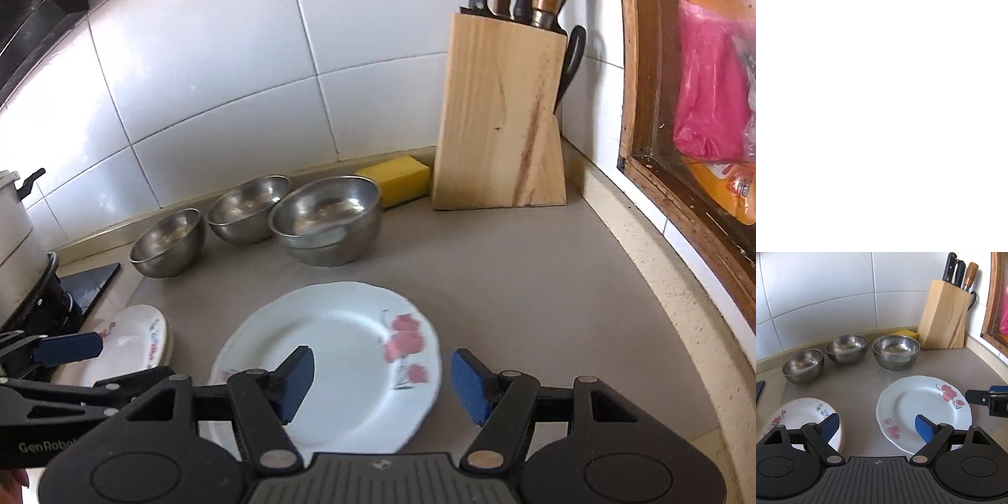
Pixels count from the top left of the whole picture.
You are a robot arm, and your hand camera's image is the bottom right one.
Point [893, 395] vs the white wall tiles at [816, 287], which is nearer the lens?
point [893, 395]
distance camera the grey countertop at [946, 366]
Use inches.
around 14 inches
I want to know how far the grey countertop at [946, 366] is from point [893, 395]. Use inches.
around 7 inches
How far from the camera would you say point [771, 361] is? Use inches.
around 15 inches
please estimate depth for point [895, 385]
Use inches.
around 11 inches
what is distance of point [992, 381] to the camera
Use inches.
around 12 inches
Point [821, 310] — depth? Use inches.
around 14 inches
